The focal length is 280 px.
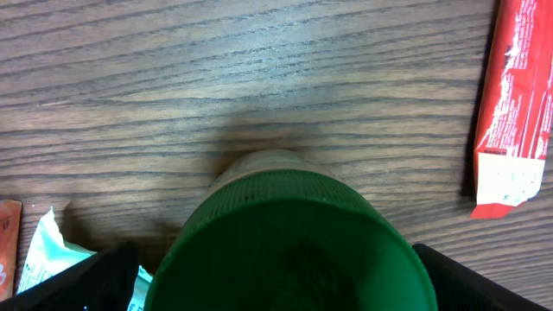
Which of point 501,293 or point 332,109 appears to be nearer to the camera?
point 501,293

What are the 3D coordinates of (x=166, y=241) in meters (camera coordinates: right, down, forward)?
(-0.055, 0.045, 0.143)

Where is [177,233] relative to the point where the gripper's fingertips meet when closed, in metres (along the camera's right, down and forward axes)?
(-0.049, 0.006, 0.047)

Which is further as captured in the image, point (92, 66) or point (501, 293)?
point (92, 66)

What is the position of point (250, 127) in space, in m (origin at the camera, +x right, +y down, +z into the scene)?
(-0.012, -0.013, 0.138)

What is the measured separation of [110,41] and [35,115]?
50 mm

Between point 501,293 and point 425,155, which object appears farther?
point 425,155

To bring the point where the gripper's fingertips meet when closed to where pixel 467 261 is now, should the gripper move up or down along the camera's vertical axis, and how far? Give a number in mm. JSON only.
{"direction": "down", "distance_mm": 24}

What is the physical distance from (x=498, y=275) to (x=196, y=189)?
17.0cm

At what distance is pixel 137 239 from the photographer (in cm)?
14.2

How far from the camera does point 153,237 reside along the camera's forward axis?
14.2 centimetres

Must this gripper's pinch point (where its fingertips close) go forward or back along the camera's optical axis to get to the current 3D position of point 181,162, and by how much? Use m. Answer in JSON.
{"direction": "forward", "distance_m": 0.044}

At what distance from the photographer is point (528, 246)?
0.499 feet

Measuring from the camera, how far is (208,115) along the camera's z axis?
0.136 m

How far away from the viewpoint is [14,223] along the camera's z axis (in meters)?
0.132

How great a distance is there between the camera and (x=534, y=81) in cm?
12.8

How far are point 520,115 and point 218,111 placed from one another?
14.2 centimetres

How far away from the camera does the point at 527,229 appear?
0.151 metres

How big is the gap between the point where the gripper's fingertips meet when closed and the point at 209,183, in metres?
0.059

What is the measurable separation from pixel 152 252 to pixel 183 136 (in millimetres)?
62

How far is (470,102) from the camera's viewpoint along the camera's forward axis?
0.141 meters

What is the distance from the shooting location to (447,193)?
5.76 inches

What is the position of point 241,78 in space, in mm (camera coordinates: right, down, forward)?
(-16, -37, 135)

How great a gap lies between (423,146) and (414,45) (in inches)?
1.99

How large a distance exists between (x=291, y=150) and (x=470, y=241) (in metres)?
0.110
